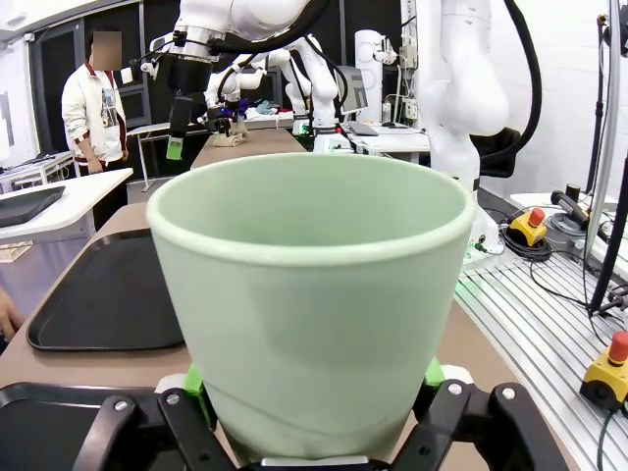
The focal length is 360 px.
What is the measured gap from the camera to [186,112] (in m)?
0.489

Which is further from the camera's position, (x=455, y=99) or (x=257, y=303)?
(x=455, y=99)

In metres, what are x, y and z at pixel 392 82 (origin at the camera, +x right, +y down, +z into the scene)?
(1.017, -2.054, 4.241)

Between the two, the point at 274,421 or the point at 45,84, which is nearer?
the point at 274,421

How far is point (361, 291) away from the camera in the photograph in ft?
0.198

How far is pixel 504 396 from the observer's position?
0.087m

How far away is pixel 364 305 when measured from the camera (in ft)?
0.203

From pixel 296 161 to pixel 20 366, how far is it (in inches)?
16.75

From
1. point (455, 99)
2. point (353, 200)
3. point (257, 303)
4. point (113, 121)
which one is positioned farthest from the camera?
point (113, 121)

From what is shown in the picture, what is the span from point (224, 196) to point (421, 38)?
481.7cm

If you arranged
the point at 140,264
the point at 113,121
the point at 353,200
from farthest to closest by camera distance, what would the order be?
the point at 113,121 → the point at 140,264 → the point at 353,200

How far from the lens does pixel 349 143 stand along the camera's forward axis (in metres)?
1.837

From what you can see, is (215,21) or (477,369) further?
(215,21)

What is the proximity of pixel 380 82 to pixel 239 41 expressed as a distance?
3.228m

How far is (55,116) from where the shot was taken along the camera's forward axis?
3695 millimetres

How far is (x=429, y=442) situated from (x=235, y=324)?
55mm

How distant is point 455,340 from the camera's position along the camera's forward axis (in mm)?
349

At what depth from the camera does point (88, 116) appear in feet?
5.379

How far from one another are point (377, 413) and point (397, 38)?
5.079 m

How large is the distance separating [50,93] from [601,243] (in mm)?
5529

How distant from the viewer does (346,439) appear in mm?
83

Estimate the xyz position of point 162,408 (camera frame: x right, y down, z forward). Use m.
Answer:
(-0.044, 0.048, 0.088)

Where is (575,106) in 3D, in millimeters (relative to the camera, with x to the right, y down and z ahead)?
(2035, -1046, 2087)
